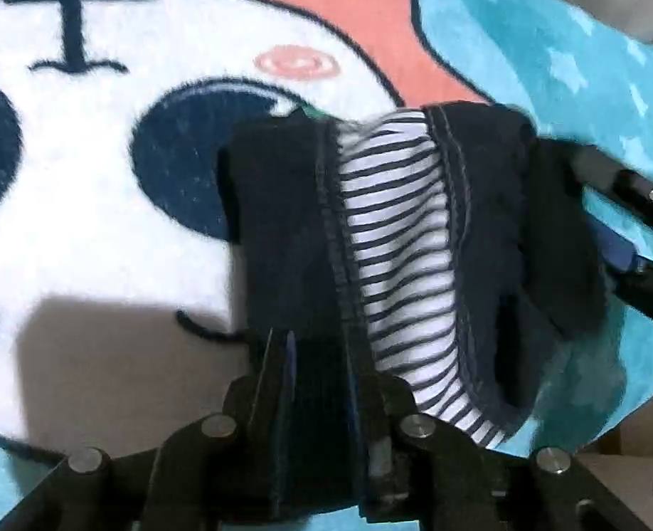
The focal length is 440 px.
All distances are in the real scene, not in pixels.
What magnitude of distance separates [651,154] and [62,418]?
522 millimetres

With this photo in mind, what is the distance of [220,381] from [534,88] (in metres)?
0.303

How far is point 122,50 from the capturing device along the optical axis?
19.1 centimetres

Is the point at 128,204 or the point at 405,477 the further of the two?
the point at 128,204

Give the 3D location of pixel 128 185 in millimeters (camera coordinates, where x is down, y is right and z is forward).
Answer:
(-35, -90, 182)

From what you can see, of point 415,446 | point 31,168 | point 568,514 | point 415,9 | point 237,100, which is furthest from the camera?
point 415,9

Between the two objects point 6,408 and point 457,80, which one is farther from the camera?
point 457,80

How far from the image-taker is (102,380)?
16.2 centimetres

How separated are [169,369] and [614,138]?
395 mm

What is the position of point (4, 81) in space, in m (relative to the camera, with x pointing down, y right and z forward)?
(-0.091, -0.168, 0.167)

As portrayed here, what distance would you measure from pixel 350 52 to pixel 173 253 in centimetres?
15.5

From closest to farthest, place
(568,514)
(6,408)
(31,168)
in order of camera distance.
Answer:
(568,514) < (6,408) < (31,168)

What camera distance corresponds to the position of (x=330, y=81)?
0.747 feet

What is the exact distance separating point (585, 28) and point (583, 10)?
0.089m

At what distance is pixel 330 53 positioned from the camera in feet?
0.760

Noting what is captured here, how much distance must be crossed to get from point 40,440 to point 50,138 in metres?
0.138

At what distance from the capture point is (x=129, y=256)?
176mm

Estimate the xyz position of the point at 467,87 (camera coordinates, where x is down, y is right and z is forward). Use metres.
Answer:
(-0.118, 0.096, 0.267)

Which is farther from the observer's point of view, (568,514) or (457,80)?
(457,80)

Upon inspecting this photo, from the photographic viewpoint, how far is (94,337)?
164 mm

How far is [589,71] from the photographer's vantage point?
33.7 centimetres

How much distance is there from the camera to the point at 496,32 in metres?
0.293

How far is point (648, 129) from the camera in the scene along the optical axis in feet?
1.194
